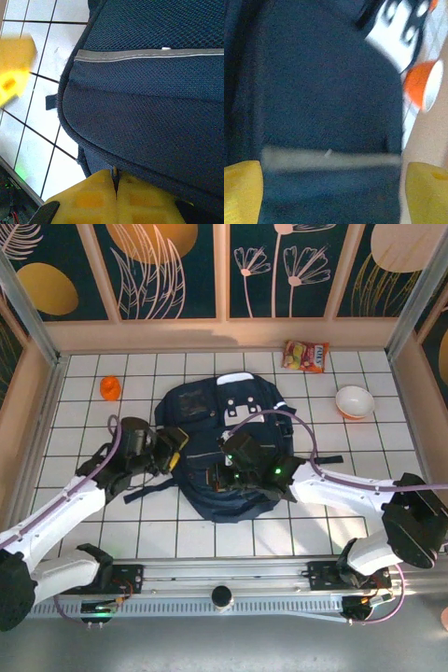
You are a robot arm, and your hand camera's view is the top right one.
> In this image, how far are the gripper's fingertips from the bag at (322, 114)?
89mm.
